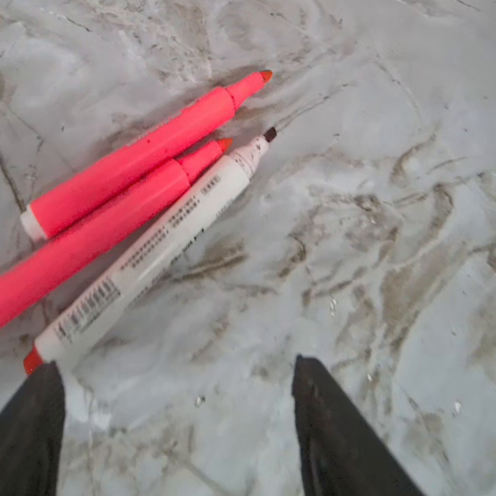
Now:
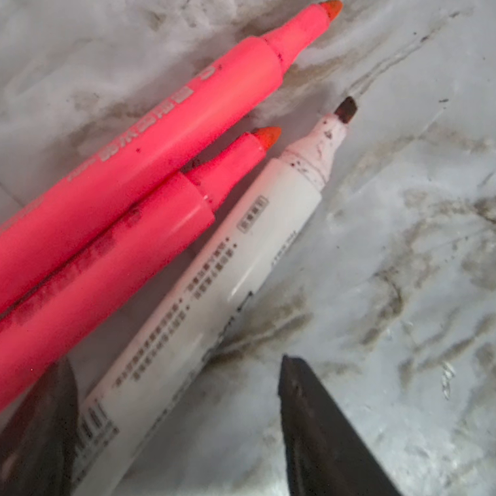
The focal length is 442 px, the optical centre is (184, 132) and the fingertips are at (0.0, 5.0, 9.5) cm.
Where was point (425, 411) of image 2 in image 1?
[319, 323]
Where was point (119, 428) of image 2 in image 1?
[121, 293]
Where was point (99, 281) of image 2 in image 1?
[119, 212]
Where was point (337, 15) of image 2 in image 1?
[270, 79]
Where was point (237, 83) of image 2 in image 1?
[206, 112]
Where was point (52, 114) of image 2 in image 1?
[98, 124]
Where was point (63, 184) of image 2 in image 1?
[101, 161]
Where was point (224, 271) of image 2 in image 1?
[190, 214]
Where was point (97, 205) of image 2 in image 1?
[123, 172]
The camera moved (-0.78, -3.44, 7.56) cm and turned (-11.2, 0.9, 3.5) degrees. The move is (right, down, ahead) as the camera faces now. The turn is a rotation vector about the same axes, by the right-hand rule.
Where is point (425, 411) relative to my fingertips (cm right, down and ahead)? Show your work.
Same point in image 1: (319, 323)
Lens distortion: small
With the camera's turn undone = (319, 323) rotated by (11.2, -0.9, -3.5) degrees = (312, 219)
Shift in y = 219 − 411 = -192 px
Pixels from centre = 219 − 132 = 87 px
Depth = (focal length × move down − pixels from centre × move ahead) / shift = (442 × (-3.44) − 87 × 7.56) / (-192) = (-1520.48 − 657.72) / (-192) = -2178.2 / (-192) = 11.3 cm
Right of the camera ≈ 6.1 cm
Down from the camera ≈ 6.6 cm
Offset = (right, down, depth) − fingertips = (6.1, 6.6, 11.3) − (0.0, 5.0, 9.5) = (6.1, 1.6, 1.8) cm
Between the fingers? no
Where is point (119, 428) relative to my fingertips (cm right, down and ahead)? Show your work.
Same point in image 1: (121, 293)
Lens distortion: small
With the camera's turn undone = (121, 293) rotated by (11.2, -0.9, -3.5) degrees = (124, 204)
Shift in y = 204 − 428 = -224 px
Pixels from centre = 204 − 132 = 72 px
Depth = (focal length × move down − pixels from centre × move ahead) / shift = (442 × (-3.44) − 72 × 7.56) / (-224) = (-1520.48 − 544.32) / (-224) = -2064.8 / (-224) = 9.2 cm
Right of the camera ≈ -1.3 cm
Down from the camera ≈ 5.8 cm
Offset = (right, down, depth) − fingertips = (-1.3, 5.8, 9.2) − (0.0, 5.0, 9.5) = (-1.3, 0.8, -0.3) cm
Between the fingers? yes
